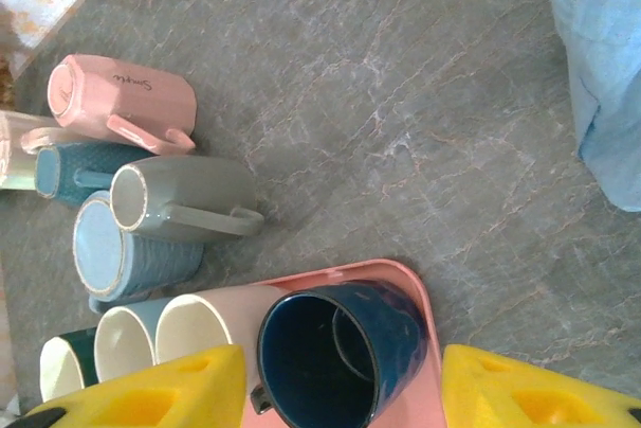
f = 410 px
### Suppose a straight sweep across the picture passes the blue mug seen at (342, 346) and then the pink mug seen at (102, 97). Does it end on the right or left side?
left

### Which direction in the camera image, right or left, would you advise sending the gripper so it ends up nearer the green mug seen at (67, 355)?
left

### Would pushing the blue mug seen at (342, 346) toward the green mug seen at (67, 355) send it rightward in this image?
no

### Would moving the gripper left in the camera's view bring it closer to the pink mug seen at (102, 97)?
yes

